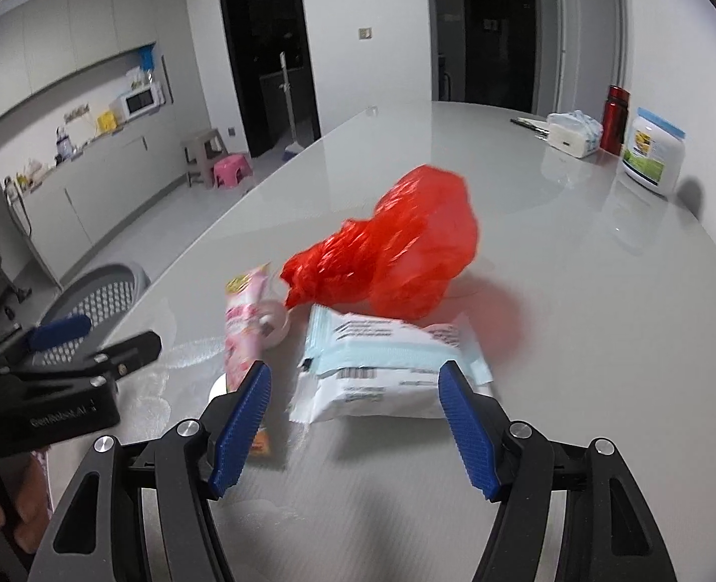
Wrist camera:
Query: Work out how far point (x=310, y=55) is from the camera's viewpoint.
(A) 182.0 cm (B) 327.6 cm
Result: A
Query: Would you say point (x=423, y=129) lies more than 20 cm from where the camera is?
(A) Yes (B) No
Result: A
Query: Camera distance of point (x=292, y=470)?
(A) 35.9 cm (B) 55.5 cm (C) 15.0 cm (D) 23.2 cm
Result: C
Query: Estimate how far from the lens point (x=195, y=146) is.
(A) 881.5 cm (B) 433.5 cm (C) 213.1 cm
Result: C
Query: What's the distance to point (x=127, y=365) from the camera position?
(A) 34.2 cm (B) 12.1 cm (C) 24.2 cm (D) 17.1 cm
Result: B
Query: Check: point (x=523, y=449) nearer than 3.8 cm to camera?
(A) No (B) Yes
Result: A
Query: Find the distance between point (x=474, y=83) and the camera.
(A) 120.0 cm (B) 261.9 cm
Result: B
